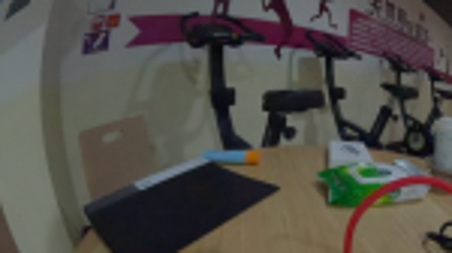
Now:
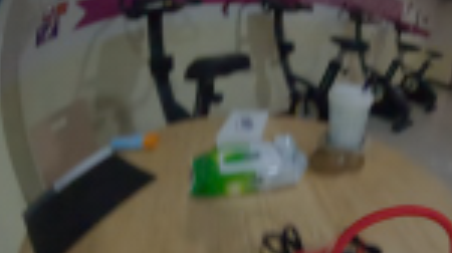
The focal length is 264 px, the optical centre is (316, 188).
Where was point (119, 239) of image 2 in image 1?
[259, 239]
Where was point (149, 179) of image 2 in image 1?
[272, 188]
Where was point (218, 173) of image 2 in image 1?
[358, 183]
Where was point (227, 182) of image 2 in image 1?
[369, 192]
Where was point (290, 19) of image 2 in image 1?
[340, 65]
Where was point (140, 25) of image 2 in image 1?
[196, 56]
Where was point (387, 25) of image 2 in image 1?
[422, 74]
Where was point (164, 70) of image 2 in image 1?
[225, 103]
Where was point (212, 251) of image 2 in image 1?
[381, 248]
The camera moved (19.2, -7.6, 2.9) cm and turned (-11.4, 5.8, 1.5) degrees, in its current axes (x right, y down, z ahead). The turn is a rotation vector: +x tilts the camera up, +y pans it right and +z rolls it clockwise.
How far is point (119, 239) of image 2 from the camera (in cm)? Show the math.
In image 1: (259, 239)
Lens distortion: too large to triangulate
Estimated depth ≈ 31.2 cm
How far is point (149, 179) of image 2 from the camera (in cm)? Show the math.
In image 1: (272, 188)
Lens distortion: too large to triangulate
Estimated depth ≈ 44.1 cm
